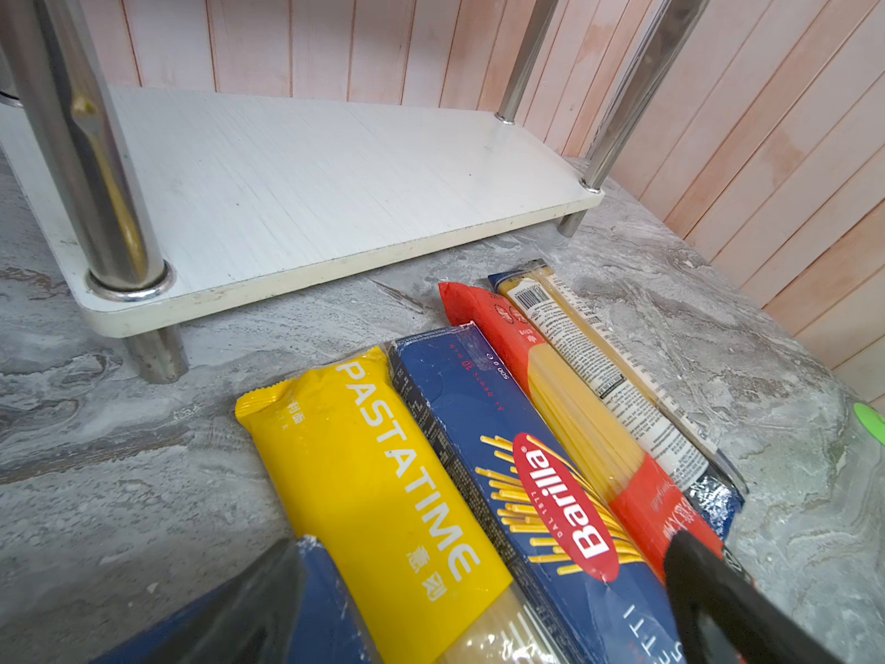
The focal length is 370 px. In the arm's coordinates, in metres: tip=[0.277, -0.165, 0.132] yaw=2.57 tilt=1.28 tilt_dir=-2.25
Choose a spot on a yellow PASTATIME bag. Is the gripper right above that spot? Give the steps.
Yellow PASTATIME bag: at (366, 489)
Where the gripper would land: (409, 634)
Gap right in the image ≈ -0.028 m
Gap up in the image ≈ 0.053 m
Image right, in the arm's axes = (cos(yaw), sin(yaw)) = (cos(2.57), sin(2.57)) = (-0.841, 0.541)
Image up, in the arm's axes = (-sin(yaw), cos(yaw)) = (-0.541, -0.841)
Move = gap right × image right + gap up × image up = -0.028 × (-0.841, 0.541) + 0.053 × (-0.541, -0.841) = (-0.005, -0.060) m
New position = tip + move = (0.277, -0.165) + (-0.005, -0.060) = (0.272, -0.225) m
Length of the move = √((-0.005)² + (-0.060)²) = 0.060 m
Lined up (within 0.02 m)? 0.060 ≥ 0.02, so no
